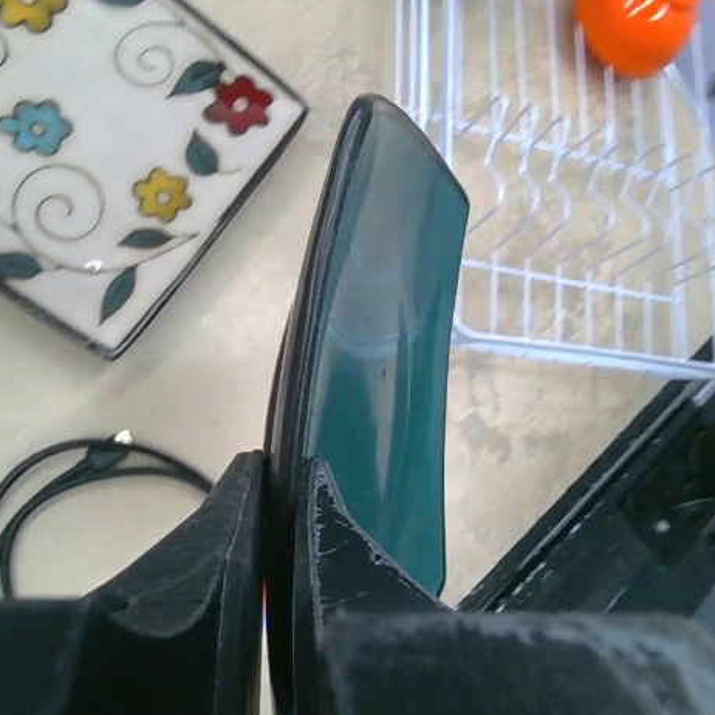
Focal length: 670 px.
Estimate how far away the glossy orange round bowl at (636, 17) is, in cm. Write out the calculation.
True size ≈ 8.9 cm
Opposite edges: (582, 30), (692, 30)
Size in the image = 692 - 582 = 110 px
Distance from the camera = focal length · true size / size in the image = 670 · 8.9 / 110 = 54.2 cm
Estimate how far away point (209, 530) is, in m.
0.098
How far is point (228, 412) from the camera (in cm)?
42.9
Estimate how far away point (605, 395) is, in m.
0.547
